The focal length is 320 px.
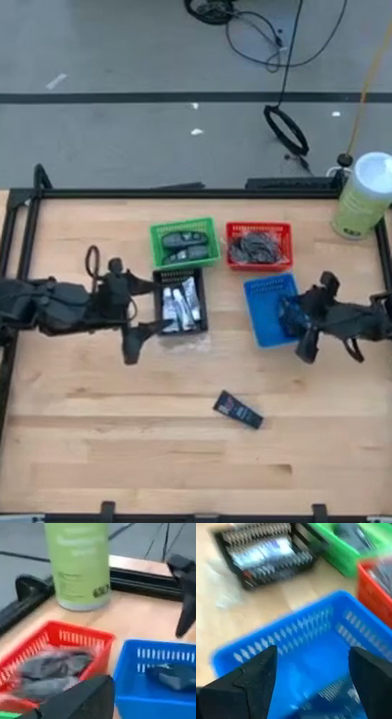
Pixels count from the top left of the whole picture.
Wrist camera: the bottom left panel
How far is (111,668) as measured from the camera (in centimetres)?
49.3

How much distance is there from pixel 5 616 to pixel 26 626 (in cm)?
4.2

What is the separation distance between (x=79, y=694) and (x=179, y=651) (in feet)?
1.230

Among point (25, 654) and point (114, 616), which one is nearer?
point (25, 654)

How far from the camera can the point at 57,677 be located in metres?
0.411

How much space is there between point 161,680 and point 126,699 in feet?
0.337

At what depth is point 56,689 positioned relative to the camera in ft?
1.271

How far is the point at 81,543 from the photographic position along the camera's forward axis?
1.839 feet

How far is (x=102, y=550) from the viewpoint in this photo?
0.589 m

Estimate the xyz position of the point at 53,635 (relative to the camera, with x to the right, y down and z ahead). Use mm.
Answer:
(-63, 23, 512)

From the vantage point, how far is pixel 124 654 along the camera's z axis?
0.443m

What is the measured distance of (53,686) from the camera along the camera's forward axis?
0.391 meters

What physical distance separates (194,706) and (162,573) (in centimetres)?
47.5

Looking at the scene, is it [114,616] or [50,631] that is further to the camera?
[114,616]

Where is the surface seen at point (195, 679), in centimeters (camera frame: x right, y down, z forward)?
(13.5, 8.2, 42.2)

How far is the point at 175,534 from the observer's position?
3418 mm
